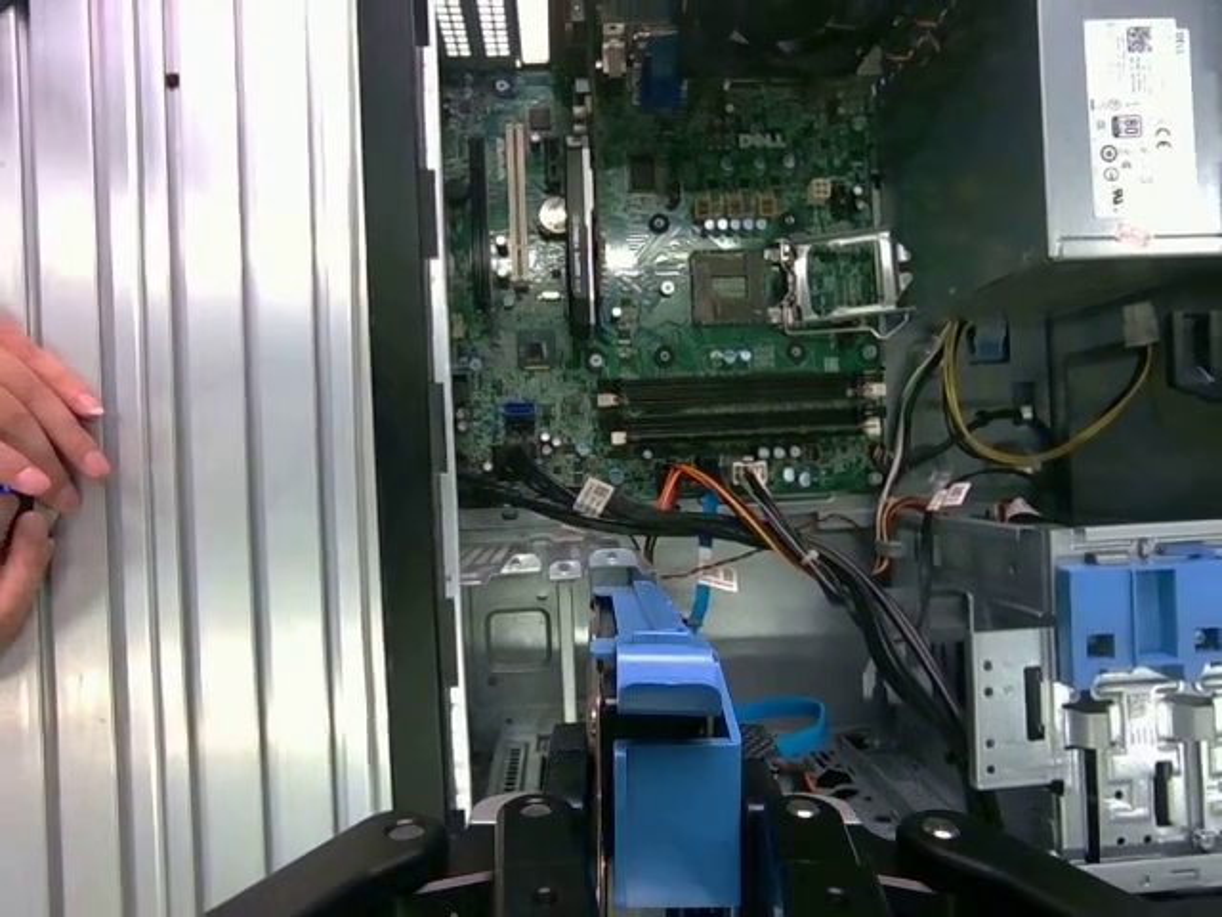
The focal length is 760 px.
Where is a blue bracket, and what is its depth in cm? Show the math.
Pixel: (676, 784)
Edge pixels: (614, 745), (739, 735)
Size in the image = sqrt((739 - 614)^2 + (745 - 735)^2) = 125 px
Physical size: about 2.0 cm
Distance from the camera = focal length * physical size / size in the image = 760 * 2.0 / 125 = 12.2 cm
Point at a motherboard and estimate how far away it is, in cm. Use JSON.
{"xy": [642, 335], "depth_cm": 43.0}
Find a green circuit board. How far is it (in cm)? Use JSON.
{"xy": [520, 354], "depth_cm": 42.5}
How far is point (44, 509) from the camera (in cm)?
41.2
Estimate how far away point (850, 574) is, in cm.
37.1
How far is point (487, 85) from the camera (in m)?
0.426
